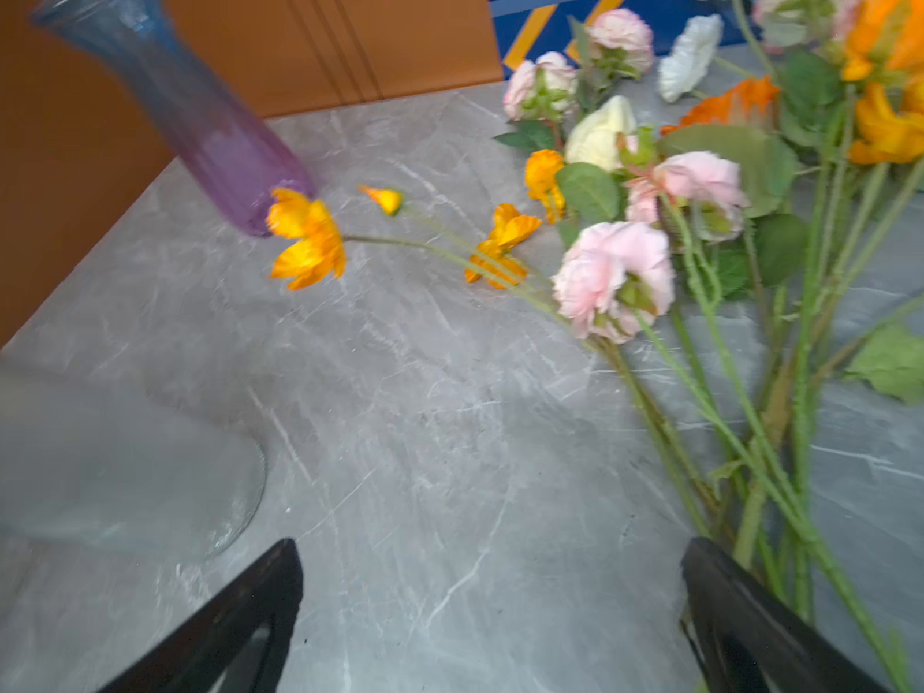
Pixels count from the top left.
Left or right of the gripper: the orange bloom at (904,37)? Right.
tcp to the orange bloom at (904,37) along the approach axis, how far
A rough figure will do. 26 centimetres.
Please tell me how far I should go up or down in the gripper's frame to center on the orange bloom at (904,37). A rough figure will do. 14 centimetres up.
